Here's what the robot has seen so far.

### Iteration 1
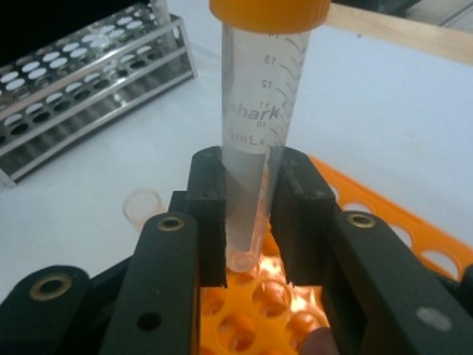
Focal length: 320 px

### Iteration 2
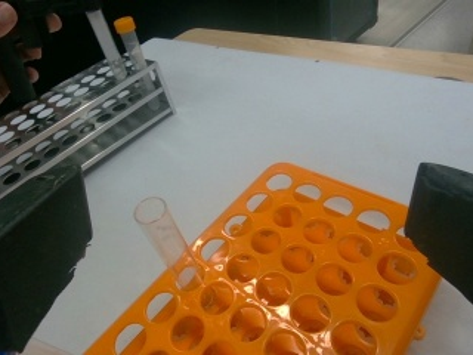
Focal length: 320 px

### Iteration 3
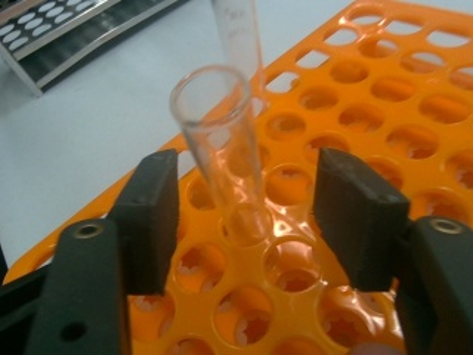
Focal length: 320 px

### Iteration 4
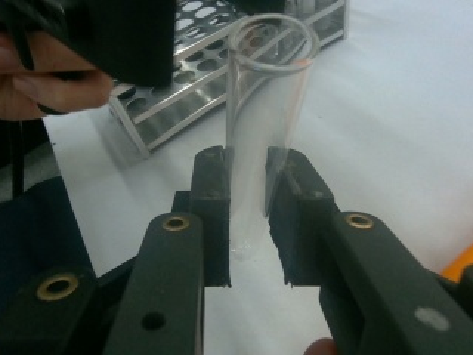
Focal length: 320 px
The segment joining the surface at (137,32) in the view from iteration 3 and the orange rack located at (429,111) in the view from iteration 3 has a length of 30 cm.
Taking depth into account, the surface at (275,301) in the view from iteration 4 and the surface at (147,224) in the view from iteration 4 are 11 cm apart.
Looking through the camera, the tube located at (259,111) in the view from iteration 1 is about 7 cm away.
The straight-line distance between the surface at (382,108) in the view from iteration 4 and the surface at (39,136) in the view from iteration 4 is 141 cm.
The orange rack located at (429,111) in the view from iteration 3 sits 14 cm from the camera.
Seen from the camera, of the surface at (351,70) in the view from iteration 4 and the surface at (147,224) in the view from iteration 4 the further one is the surface at (351,70) in the view from iteration 4.
